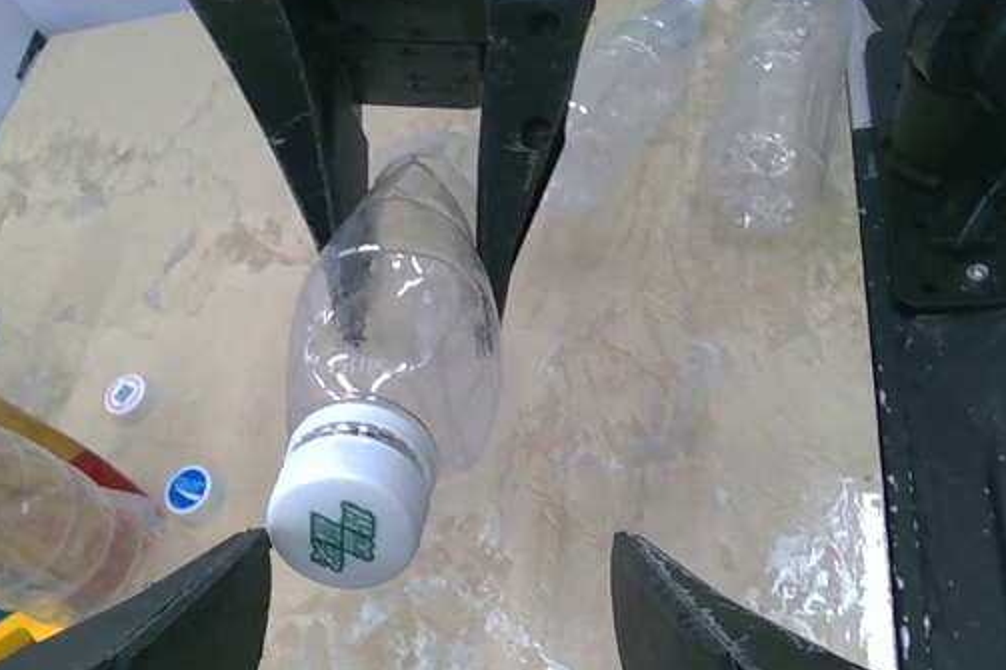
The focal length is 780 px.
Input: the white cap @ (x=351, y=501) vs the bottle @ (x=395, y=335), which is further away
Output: The bottle.
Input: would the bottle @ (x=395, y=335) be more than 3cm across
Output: Yes.
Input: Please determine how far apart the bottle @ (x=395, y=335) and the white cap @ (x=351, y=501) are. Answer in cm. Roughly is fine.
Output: Roughly 5cm.
